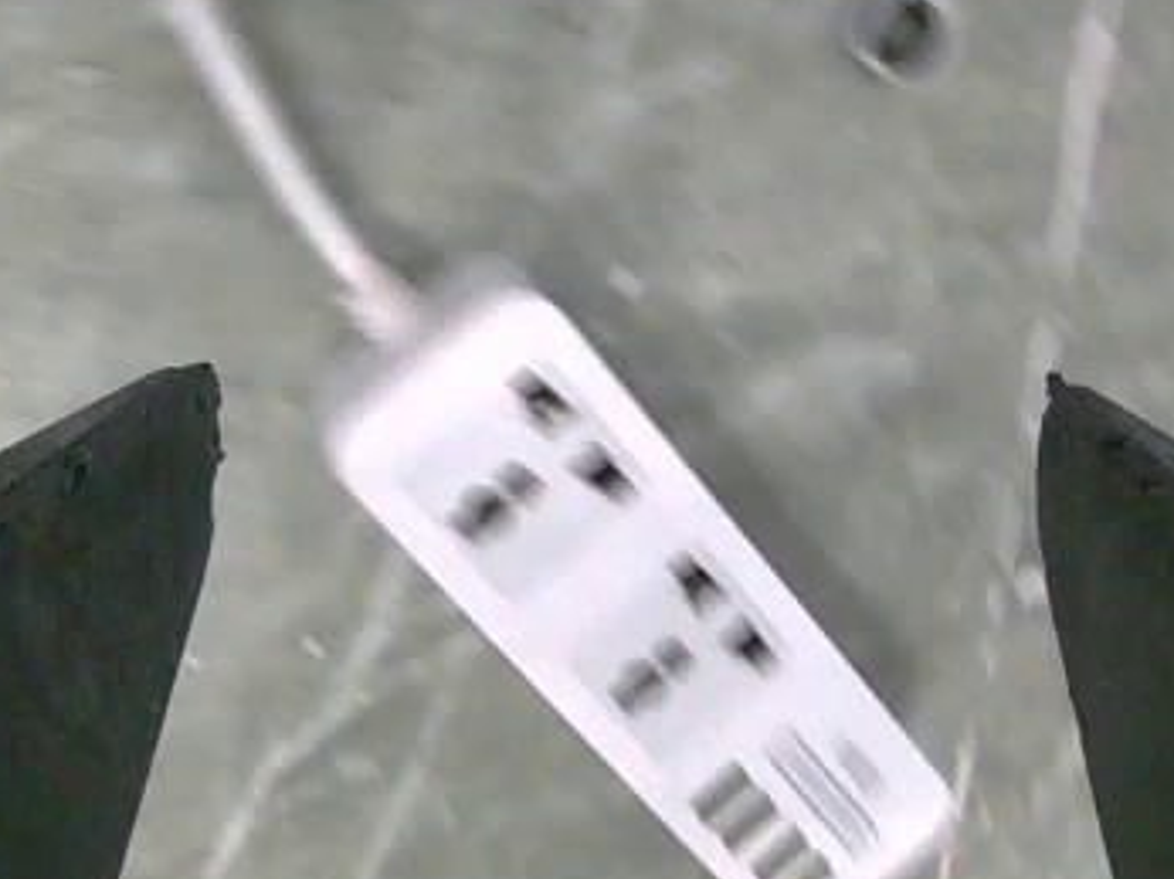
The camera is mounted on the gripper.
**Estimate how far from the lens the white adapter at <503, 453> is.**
26.4 cm.

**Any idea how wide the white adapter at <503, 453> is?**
4.8 cm.

